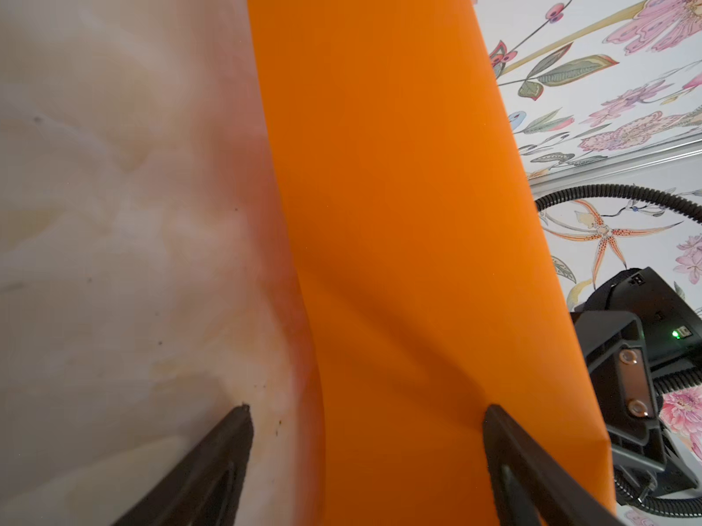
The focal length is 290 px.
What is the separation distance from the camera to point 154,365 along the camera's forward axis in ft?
0.275

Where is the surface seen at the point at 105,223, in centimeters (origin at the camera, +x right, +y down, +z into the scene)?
(-6.2, -1.0, 7.9)

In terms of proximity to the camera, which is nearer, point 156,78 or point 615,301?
point 156,78

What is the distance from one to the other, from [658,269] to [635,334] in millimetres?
696

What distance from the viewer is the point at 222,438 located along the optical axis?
8.1 centimetres

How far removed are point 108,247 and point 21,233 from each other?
0.015m

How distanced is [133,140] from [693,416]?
37.49 inches

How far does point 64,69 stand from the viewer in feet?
0.253

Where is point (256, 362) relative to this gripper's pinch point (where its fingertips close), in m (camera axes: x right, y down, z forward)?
(-0.040, -0.014, 0.015)

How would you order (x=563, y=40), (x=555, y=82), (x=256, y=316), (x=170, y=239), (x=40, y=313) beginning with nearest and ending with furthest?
(x=40, y=313) < (x=170, y=239) < (x=256, y=316) < (x=563, y=40) < (x=555, y=82)

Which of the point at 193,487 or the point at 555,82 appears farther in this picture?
the point at 555,82

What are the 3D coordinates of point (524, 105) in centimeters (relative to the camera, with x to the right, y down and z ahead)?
(22.3, -18.9, 36.0)

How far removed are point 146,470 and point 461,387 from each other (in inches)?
3.54

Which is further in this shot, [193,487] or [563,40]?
[563,40]

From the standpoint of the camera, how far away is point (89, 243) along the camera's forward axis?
76 mm

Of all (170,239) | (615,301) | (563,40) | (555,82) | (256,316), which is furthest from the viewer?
(555,82)

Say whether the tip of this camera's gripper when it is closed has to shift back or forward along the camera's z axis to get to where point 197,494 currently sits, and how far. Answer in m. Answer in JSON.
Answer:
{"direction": "back", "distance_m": 0.026}

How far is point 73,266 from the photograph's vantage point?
2.87 inches

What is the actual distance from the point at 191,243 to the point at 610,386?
18.1 centimetres

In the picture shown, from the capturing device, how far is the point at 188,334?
0.092 meters

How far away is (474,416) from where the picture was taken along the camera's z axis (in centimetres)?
9.5

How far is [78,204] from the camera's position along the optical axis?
2.97 inches

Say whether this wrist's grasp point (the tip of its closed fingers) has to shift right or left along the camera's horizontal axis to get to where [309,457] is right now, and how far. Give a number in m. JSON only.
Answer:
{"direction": "left", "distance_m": 0.023}

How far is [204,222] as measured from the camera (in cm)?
10.3

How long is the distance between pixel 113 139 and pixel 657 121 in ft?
2.355

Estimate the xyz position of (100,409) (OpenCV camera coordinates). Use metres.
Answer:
(-0.058, 0.032, 0.073)

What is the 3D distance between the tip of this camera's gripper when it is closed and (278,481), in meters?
0.044
